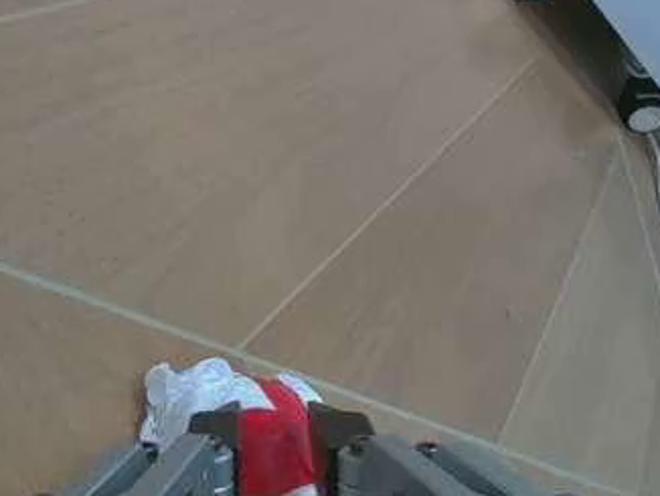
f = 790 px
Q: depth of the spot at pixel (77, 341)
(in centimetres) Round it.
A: 24 cm, roughly.
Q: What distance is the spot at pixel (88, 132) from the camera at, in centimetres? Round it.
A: It's 27 cm away.
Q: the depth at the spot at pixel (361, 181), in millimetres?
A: About 412 mm from the camera.
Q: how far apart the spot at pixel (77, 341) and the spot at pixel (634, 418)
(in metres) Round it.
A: Just about 0.50 m.
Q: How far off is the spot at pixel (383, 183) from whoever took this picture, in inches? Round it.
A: Maybe 17 in.
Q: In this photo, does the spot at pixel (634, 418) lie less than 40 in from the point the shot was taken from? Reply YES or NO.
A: YES
